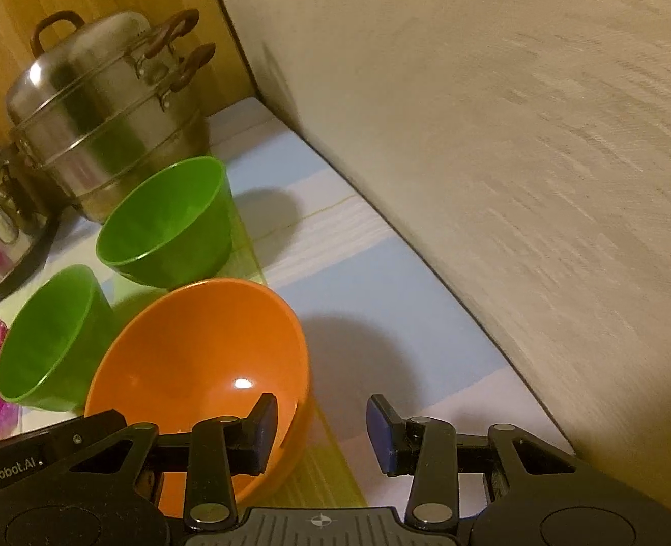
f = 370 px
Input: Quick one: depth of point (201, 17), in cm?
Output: 55.9cm
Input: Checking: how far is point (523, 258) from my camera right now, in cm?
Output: 17.8cm
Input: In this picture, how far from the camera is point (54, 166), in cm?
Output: 41.5cm
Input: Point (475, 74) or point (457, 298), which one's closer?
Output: Point (475, 74)
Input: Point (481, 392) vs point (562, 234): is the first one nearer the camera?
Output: No
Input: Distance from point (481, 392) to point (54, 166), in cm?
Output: 57.3cm
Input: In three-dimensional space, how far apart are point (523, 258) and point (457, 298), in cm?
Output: 10.8cm
